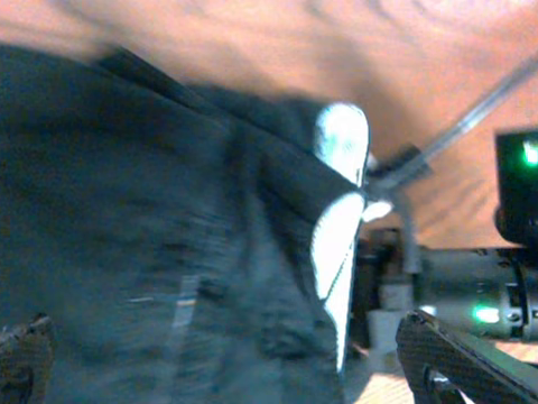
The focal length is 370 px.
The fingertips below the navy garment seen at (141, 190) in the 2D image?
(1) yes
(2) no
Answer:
(1) yes
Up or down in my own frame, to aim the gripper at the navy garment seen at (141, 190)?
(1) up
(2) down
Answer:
(2) down
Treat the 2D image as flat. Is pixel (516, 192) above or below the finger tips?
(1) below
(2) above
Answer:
(2) above
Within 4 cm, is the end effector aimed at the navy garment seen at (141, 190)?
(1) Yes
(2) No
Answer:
(2) No
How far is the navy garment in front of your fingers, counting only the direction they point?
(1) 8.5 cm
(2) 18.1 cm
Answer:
(2) 18.1 cm
